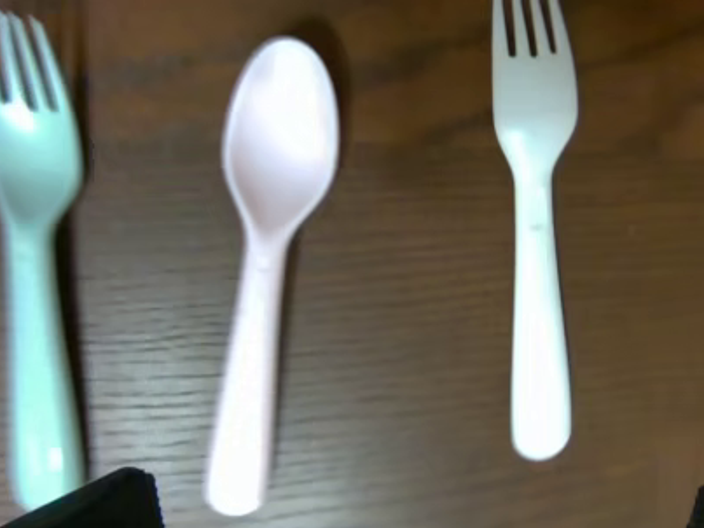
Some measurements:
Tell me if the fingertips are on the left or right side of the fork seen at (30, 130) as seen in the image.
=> right
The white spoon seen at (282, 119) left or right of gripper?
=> left
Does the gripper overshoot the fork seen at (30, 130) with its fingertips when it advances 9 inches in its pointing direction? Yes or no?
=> yes
